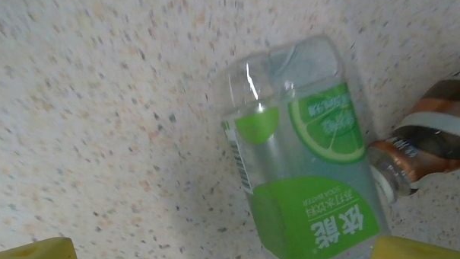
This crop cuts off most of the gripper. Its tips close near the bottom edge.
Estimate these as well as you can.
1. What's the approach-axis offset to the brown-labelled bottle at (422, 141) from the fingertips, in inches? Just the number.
3.2
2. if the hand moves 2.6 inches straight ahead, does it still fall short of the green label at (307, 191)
no
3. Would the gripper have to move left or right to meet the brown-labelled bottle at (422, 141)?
right
